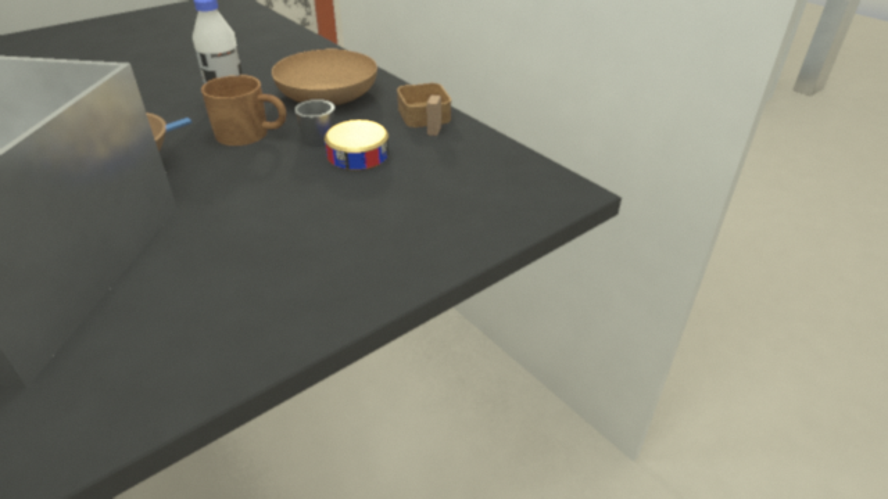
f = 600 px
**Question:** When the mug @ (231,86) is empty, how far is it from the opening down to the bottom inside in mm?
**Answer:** 67

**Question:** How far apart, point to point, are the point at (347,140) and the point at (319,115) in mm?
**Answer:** 64

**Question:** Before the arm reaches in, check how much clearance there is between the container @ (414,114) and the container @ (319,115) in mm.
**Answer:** 108

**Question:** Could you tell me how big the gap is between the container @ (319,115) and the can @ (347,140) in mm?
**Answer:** 12

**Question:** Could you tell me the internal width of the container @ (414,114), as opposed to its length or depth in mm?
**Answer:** 67

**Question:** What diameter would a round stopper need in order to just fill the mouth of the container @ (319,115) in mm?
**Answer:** 48

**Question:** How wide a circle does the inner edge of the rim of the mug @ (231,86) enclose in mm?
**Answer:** 74

